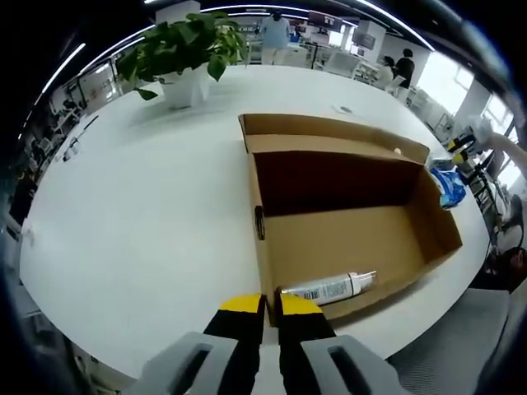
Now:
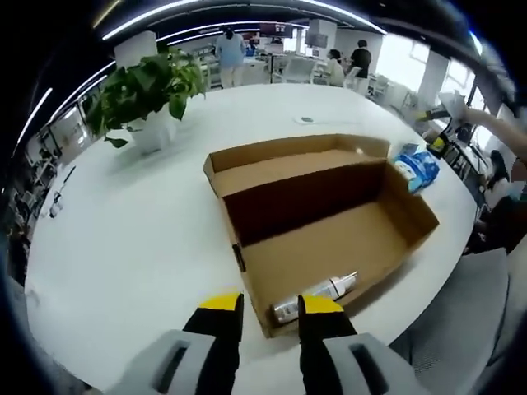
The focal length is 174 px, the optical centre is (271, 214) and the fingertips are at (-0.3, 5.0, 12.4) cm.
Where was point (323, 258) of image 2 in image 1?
[344, 249]
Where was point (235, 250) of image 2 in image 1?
[256, 213]
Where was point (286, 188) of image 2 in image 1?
[321, 164]
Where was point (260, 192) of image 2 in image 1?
[294, 160]
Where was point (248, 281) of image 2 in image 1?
[265, 250]
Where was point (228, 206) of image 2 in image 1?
[257, 164]
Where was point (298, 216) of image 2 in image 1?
[327, 198]
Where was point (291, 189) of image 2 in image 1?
[325, 167]
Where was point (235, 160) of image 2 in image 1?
[269, 126]
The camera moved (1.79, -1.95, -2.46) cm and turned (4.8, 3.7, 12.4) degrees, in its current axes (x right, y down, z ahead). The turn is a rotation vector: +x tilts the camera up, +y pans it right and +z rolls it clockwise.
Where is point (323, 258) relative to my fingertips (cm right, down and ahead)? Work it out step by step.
Match in image 1: (344, 249)
Lens distortion: too large to triangulate
Depth ≈ 24.2 cm
Right of the camera ≈ 7.5 cm
Down from the camera ≈ 6.5 cm
Offset = (right, down, depth) − fingertips = (7.5, 6.5, 24.2) − (-0.3, 5.0, 12.4) = (7.8, 1.5, 11.8) cm
Between the fingers? no
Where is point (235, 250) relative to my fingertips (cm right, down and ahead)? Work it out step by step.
Match in image 1: (256, 213)
Lens distortion: small
Corrected for the turn = (256, 213) rotated by (-4.8, -3.7, -12.4) degrees = (246, 232)
Parallax in y = 232 − 250 = -18 px
Pixels from centre = 232 − 214 = 18 px
Depth = (focal length × move down − pixels from centre × move ahead) ÷ parallax = (174 × (-1.95) − 18 × (-2.46)) ÷ (-18) = (-339.3 − (-44.28)) ÷ (-18) = -295.02 ÷ (-18) = 16.4 cm
Right of the camera ≈ -3.6 cm
Down from the camera ≈ 3.5 cm
Offset = (right, down, depth) − fingertips = (-3.6, 3.5, 16.4) − (-0.3, 5.0, 12.4) = (-3.3, -1.5, 4.0) cm
Between the fingers? no
